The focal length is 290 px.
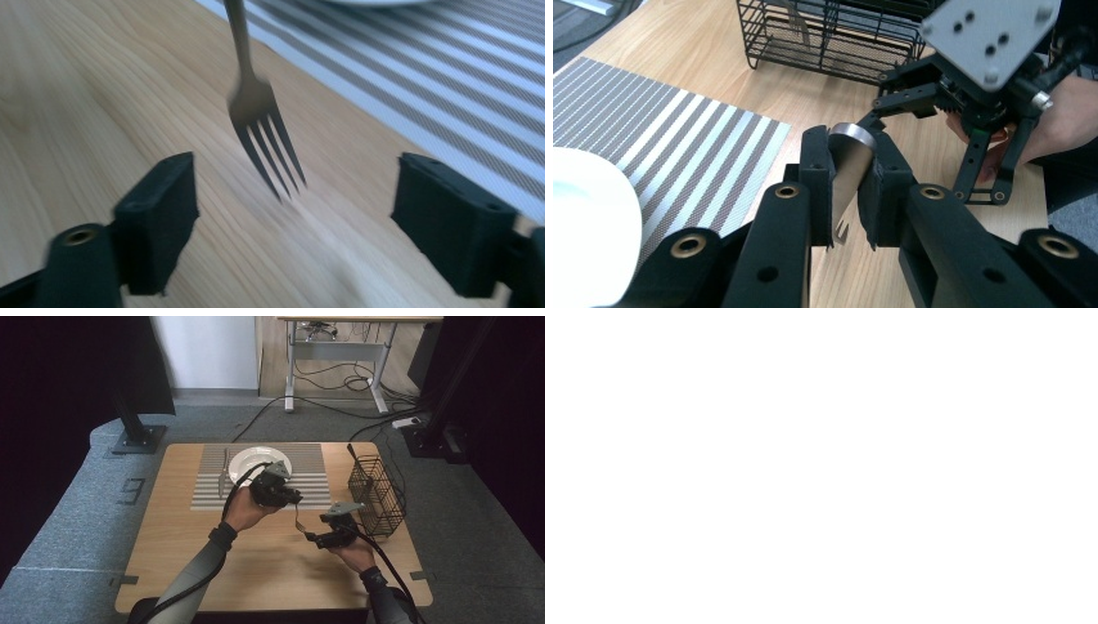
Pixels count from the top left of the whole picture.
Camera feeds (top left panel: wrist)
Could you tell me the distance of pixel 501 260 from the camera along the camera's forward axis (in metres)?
0.067

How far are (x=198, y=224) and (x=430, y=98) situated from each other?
7.15 inches

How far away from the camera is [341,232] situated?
0.532 ft

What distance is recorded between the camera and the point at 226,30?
10.90 inches

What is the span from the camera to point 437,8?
0.270m

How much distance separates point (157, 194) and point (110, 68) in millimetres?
239

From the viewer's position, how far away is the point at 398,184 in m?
0.095

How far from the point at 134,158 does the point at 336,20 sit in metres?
0.214

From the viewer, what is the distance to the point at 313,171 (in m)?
0.184

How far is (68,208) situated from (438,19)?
329 mm

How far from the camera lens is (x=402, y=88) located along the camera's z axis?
0.716 ft

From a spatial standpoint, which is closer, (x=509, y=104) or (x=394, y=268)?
(x=394, y=268)

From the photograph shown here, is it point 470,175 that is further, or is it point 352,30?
point 352,30

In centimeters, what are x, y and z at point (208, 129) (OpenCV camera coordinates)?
(-4.6, -1.8, 21.0)

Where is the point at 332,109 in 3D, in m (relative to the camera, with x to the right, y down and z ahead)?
(0.044, -0.032, 0.212)

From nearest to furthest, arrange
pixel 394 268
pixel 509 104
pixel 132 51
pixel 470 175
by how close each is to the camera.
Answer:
pixel 394 268
pixel 470 175
pixel 509 104
pixel 132 51

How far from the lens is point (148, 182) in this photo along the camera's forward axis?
7.7cm

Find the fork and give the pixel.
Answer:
(254, 107)
